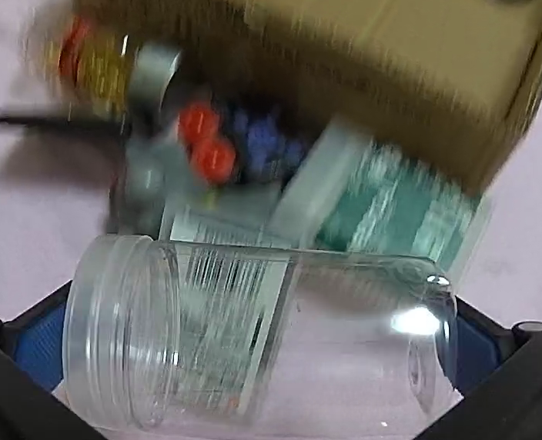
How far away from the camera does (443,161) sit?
0.236 meters

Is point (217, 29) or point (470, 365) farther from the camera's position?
point (217, 29)

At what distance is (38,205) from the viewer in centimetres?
27.0

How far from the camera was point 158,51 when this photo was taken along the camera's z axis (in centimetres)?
25.9

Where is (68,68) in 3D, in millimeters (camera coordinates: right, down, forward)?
(-100, -74, 264)

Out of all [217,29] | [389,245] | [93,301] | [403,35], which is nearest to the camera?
[93,301]

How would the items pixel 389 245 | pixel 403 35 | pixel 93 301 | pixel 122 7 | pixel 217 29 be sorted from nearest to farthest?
pixel 93 301 → pixel 389 245 → pixel 217 29 → pixel 122 7 → pixel 403 35

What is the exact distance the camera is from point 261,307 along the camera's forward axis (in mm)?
137

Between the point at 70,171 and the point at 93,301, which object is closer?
the point at 93,301

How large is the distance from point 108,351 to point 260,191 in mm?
131

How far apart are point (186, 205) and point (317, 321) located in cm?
9.8

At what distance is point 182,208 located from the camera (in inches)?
8.41

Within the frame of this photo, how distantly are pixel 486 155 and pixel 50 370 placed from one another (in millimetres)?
179

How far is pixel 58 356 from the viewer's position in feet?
0.409

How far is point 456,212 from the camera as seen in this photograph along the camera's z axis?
0.229 metres

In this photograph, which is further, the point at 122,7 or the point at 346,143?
the point at 122,7

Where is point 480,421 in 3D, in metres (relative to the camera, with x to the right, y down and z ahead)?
(0.029, 0.028, 0.072)

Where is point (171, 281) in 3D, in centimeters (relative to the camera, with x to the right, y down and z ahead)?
(-2.4, 1.5, 13.7)

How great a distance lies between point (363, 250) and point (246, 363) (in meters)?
0.098

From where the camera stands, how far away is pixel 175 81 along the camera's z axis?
0.260 m

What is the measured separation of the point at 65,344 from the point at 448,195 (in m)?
0.167

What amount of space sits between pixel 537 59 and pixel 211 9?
0.161 metres

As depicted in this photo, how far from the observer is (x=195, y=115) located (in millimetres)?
260
